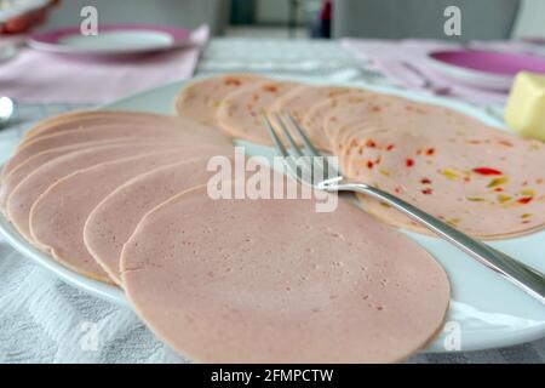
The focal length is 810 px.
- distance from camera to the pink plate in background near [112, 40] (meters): 0.971
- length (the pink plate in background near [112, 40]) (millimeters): 195
